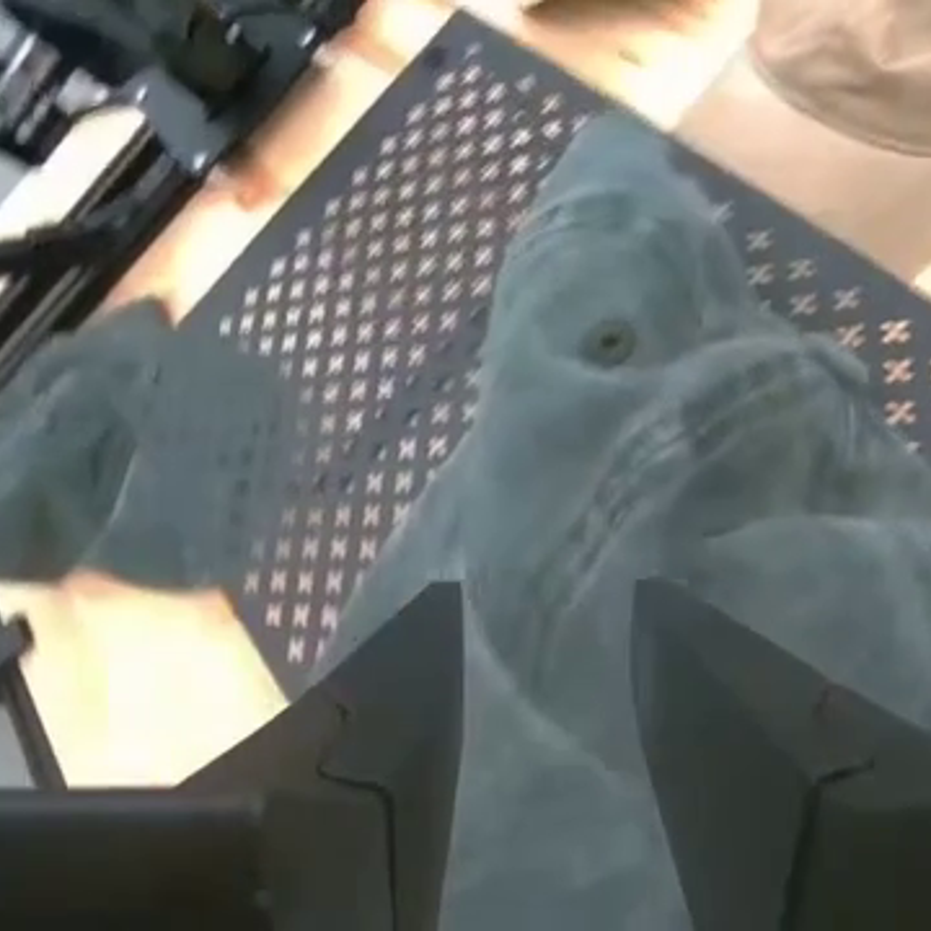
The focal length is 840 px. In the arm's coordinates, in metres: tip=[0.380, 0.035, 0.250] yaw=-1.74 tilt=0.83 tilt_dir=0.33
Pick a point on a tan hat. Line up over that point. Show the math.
Tan hat: pixel (890, 107)
Spot straight below the gripper: (741, 689)
Error right in the picture ≈ 0.066 m
Error up in the picture ≈ 0.223 m
Picture right, in the arm's axes = (cos(yaw), sin(yaw)) = (cos(-1.74), sin(-1.74)) = (-0.168, -0.986)
Picture up, in the arm's axes = (-sin(yaw), cos(yaw)) = (0.986, -0.168)
Move = error right × picture right + error up × picture up = 0.066 × (-0.168, -0.986) + 0.223 × (0.986, -0.168) = (0.209, -0.103) m
Goal = tip + move = (0.380, 0.035) + (0.209, -0.103) = (0.589, -0.068) m
Length of the move = √(0.209² + (-0.103)²) = 0.233 m
Lined up to begin with (within 0.02 m)? 0.233 ≥ 0.02, so no
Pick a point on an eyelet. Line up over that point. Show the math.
Eyelet: pixel (611, 340)
Spot straight below the gripper: (741, 689)
Error right in the picture ≈ -0.011 m
Error up in the picture ≈ 0.075 m
Picture right, in the arm's axes = (cos(yaw), sin(yaw)) = (cos(-1.74), sin(-1.74)) = (-0.168, -0.986)
Picture up, in the arm's axes = (-sin(yaw), cos(yaw)) = (0.986, -0.168)
Move = error right × picture right + error up × picture up = -0.011 × (-0.168, -0.986) + 0.075 × (0.986, -0.168) = (0.076, -0.002) m
Goal = tip + move = (0.380, 0.035) + (0.076, -0.002) = (0.456, 0.033) m
Length of the move = √(0.076² + (-0.002)²) = 0.076 m
Lined up to begin with (within 0.02 m)? 0.076 ≥ 0.02, so no
